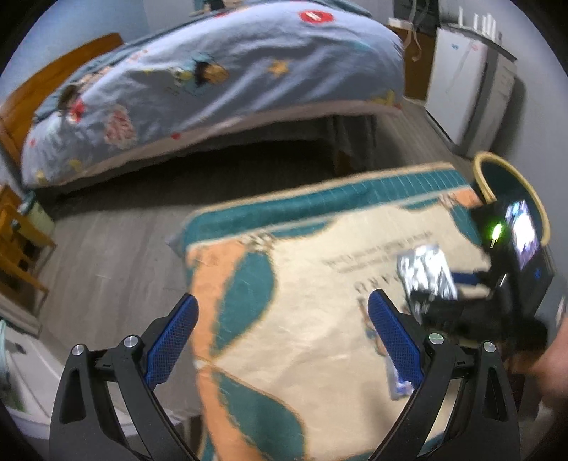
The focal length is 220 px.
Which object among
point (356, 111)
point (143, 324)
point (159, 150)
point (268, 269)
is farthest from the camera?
point (159, 150)

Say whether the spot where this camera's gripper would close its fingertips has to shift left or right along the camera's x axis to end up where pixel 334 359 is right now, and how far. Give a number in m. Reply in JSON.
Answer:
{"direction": "right", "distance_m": 0.054}

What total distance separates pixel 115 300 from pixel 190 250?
0.471 metres

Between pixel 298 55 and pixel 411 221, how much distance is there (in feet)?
1.284

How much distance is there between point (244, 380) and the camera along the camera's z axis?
0.635ft

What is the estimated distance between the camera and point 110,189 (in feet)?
2.636

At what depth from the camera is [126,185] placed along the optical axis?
2.590ft

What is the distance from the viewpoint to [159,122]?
0.479m

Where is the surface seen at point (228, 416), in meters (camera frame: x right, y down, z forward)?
(-0.060, 0.197, 0.168)

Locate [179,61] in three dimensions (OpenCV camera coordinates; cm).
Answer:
(-26.2, -43.6, 37.0)

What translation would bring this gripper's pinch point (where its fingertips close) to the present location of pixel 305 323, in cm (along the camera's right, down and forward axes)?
(2.4, 6.4, 9.7)

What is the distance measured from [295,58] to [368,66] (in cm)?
15.0

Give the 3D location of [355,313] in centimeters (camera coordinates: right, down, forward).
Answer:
(8.2, 9.0, 22.8)

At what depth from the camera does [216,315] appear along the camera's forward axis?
240 millimetres

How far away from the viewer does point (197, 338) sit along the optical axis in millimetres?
224

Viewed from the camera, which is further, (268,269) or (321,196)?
(321,196)

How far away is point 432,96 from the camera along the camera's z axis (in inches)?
30.24

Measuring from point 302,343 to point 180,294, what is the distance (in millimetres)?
409

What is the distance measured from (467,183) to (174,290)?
0.726 meters

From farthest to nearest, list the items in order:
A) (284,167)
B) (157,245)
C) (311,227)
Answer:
1. (284,167)
2. (157,245)
3. (311,227)

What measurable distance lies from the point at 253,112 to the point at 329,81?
0.603 feet

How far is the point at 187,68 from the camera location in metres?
0.381

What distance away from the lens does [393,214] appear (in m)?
0.295

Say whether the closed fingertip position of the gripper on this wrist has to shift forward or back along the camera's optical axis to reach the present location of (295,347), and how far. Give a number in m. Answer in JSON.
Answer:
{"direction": "forward", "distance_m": 0.082}

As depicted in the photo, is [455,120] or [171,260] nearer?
[171,260]

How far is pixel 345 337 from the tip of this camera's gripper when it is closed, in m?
0.133

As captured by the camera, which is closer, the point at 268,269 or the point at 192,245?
the point at 268,269
